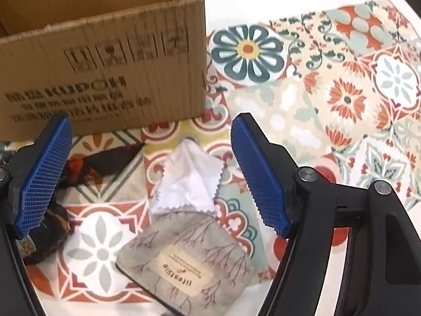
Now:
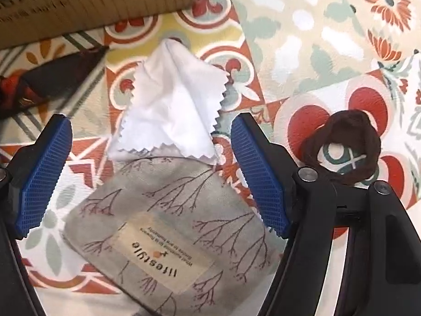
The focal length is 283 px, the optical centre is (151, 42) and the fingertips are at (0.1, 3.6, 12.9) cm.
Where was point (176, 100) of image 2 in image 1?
[191, 179]
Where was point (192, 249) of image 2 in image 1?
[201, 267]
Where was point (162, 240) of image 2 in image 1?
[182, 262]
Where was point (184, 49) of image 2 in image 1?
[196, 145]
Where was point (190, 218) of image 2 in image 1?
[200, 248]
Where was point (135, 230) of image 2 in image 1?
[165, 256]
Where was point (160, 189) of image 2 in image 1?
[182, 230]
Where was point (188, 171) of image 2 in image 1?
[199, 220]
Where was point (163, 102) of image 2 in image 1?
[184, 180]
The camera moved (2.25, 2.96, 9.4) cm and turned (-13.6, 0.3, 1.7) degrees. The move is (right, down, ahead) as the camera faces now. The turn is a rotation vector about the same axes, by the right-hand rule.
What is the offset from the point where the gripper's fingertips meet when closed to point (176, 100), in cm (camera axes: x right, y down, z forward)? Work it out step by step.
Same point in image 1: (191, 179)
Lens distortion: too large to triangulate
Depth ≈ 13.6 cm
Right of the camera = (x − centre x) × depth ÷ focal length = (176 − 151) × 13.6 ÷ 283 = 1.2 cm
Down from the camera = (y − centre y) × depth ÷ focal length = (100 − 42) × 13.6 ÷ 283 = 2.8 cm
From the fingertips = (right, down, depth) − fingertips = (1.2, 2.8, 13.6) − (0.1, 3.6, 12.9) = (1.1, -0.8, 0.7) cm
Between the fingers? maybe
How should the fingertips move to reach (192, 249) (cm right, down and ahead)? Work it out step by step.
Same point in image 1: (201, 267)
Lens distortion: too large to triangulate
Depth ≈ 11.0 cm
Right of the camera ≈ 2.0 cm
Down from the camera ≈ 10.1 cm
From the fingertips = (right, down, depth) − fingertips = (2.0, 10.1, 11.0) − (0.1, 3.6, 12.9) = (1.9, 6.5, -1.9) cm
Between the fingers? no
